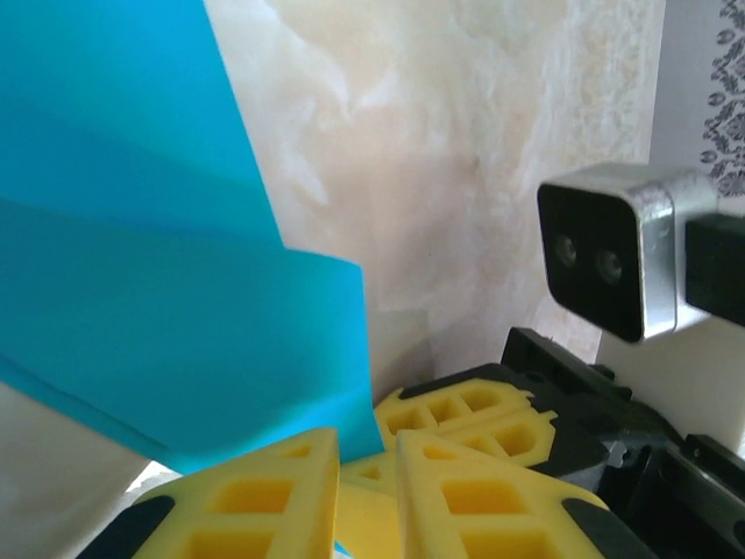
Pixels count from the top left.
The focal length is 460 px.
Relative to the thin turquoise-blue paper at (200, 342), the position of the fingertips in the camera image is lower.
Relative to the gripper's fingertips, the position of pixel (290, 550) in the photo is lower.
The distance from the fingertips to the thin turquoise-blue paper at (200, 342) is 4.1 cm.
